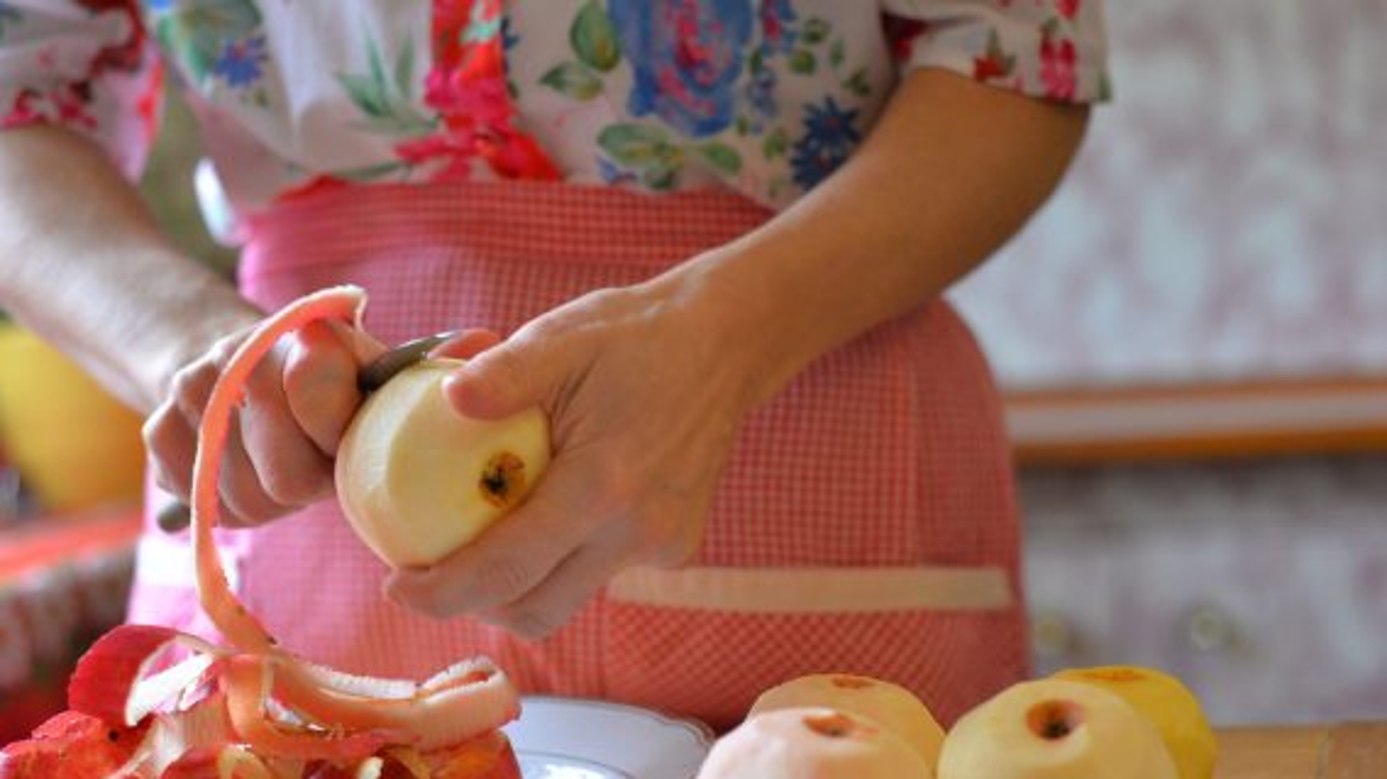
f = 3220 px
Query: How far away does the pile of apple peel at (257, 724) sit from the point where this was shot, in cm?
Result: 100.7 centimetres
